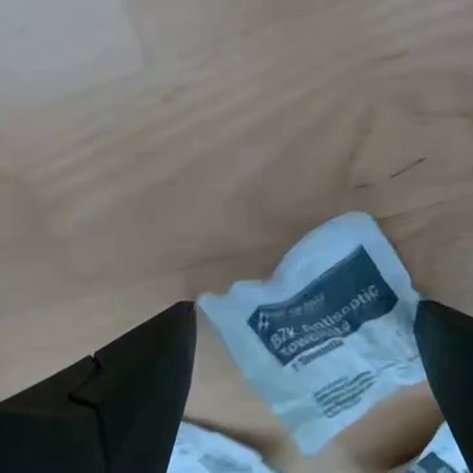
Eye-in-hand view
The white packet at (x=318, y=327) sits 0.8 centimetres from the gripper's fingertips.
